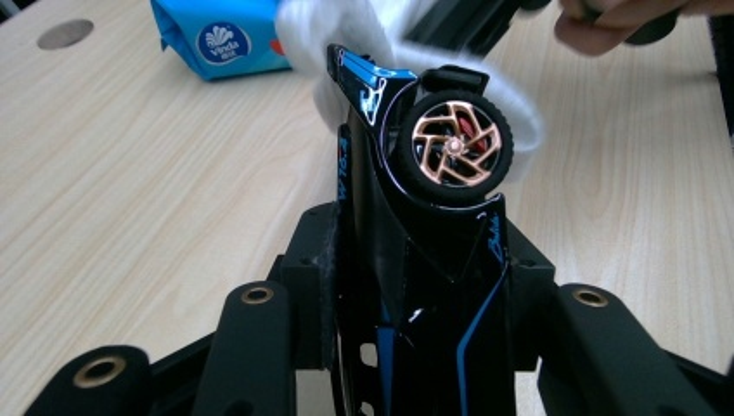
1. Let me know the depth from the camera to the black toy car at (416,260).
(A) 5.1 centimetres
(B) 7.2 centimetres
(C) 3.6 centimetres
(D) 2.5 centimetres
B
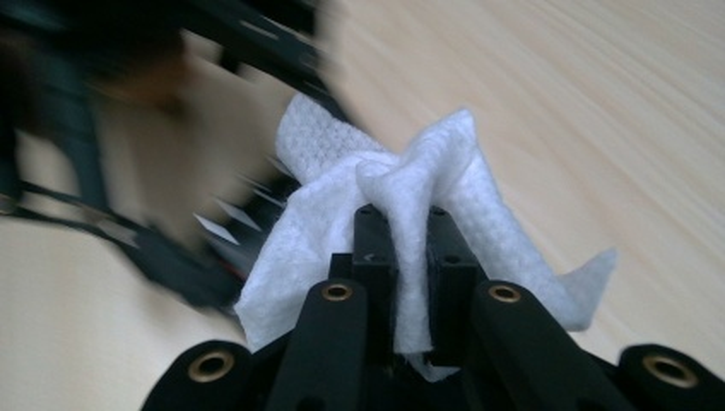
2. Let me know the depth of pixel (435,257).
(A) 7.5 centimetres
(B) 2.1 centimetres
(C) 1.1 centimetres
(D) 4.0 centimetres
A
